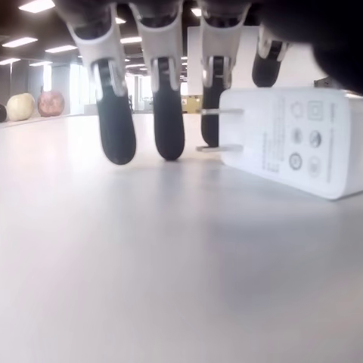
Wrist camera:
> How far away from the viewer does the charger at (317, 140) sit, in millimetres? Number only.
76
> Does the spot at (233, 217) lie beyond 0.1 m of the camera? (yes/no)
no
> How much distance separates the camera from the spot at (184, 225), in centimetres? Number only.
6.6
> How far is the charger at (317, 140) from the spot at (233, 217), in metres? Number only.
0.031
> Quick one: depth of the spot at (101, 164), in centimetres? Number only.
13.0
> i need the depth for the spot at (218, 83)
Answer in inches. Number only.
4.4
